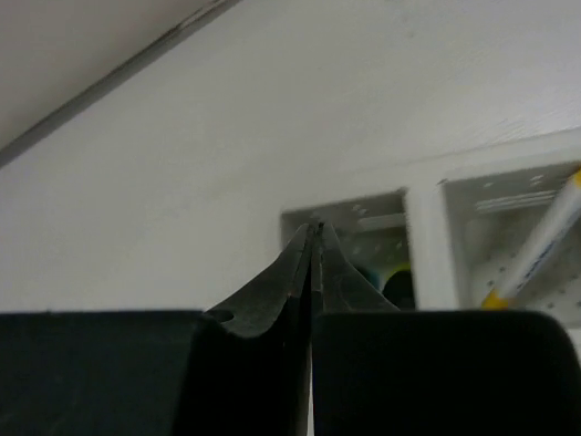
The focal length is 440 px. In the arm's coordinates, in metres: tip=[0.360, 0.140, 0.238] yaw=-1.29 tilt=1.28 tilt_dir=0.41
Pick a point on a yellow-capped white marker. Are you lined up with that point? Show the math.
Yellow-capped white marker: pixel (543, 238)
Spot straight below the gripper: (441, 297)
Gap right in the image ≈ 0.075 m
Gap up in the image ≈ 0.017 m
Image right, in the arm's axes = (cos(yaw), sin(yaw)) = (cos(-1.29), sin(-1.29)) = (0.277, -0.961)
Image up, in the arm's axes = (-sin(yaw), cos(yaw)) = (0.961, 0.277)
Move = gap right · image right + gap up · image up = 0.075 · (0.277, -0.961) + 0.017 · (0.961, 0.277) = (0.037, -0.067) m
New position = tip + move = (0.360, 0.140) + (0.037, -0.067) = (0.397, 0.073) m
Length of the move = √(0.037² + (-0.067)²) = 0.077 m
Lined up (within 0.02 m)? 0.077 ≥ 0.02, so no
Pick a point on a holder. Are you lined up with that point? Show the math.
Holder: pixel (425, 229)
Spot straight below the gripper: (441, 297)
Gap right in the image ≈ 0.019 m, ignoring height (the point only appears left of the landing spot because of the viewpoint)
Gap up in the image ≈ 0.020 m
Image right, in the arm's axes = (cos(yaw), sin(yaw)) = (cos(-1.29), sin(-1.29)) = (0.277, -0.961)
Image up, in the arm's axes = (-sin(yaw), cos(yaw)) = (0.961, 0.277)
Move = gap right · image right + gap up · image up = 0.019 · (0.277, -0.961) + 0.020 · (0.961, 0.277) = (0.024, -0.013) m
New position = tip + move = (0.360, 0.140) + (0.024, -0.013) = (0.384, 0.127) m
Length of the move = √(0.024² + (-0.013)²) = 0.027 m
Lined up (within 0.02 m)? 0.027 ≥ 0.02, so no
